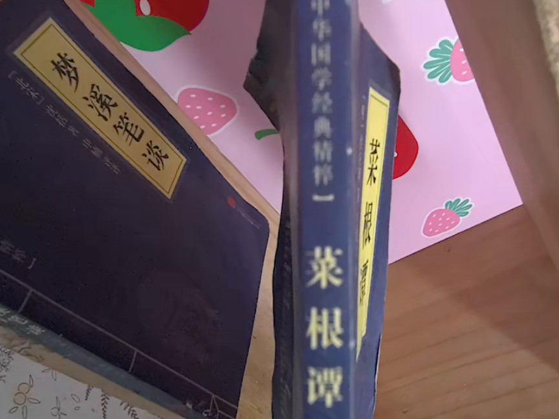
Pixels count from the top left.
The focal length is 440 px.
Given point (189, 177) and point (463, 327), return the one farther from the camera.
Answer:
Point (463, 327)
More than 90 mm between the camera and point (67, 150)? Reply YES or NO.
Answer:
YES
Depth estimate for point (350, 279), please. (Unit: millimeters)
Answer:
67 mm
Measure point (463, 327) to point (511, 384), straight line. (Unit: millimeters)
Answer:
60 mm
